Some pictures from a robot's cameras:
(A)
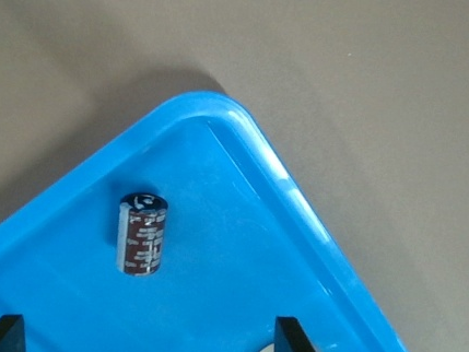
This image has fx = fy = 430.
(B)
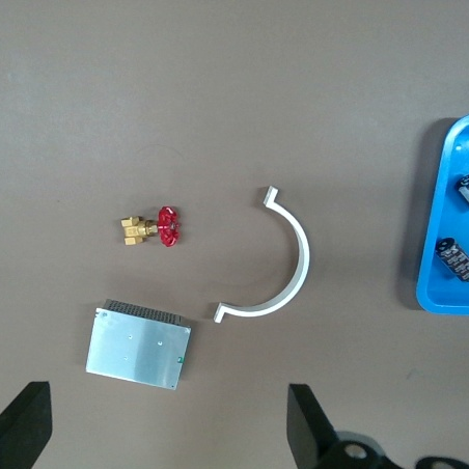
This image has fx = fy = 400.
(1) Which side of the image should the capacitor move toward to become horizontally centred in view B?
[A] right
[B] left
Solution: [B] left
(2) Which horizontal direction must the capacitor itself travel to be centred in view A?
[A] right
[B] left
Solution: [A] right
